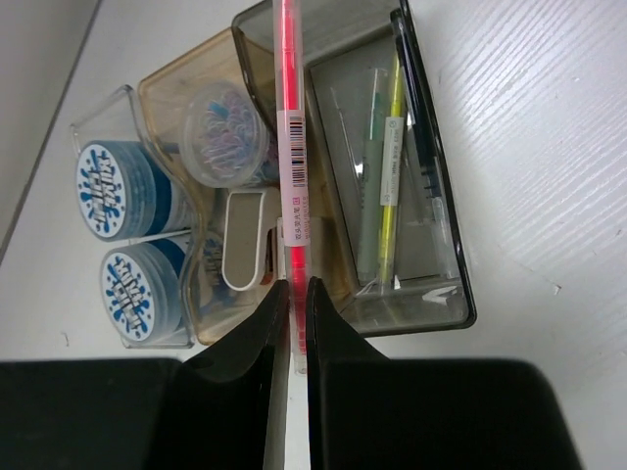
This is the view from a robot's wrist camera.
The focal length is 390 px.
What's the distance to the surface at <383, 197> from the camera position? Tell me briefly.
Depth: 22.7cm.
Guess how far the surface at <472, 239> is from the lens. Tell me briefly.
21.2cm.
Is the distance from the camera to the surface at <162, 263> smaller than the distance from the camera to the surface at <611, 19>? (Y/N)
N
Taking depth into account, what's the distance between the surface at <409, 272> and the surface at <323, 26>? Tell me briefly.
About 14.9cm.
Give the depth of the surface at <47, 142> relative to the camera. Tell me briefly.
39.2cm.
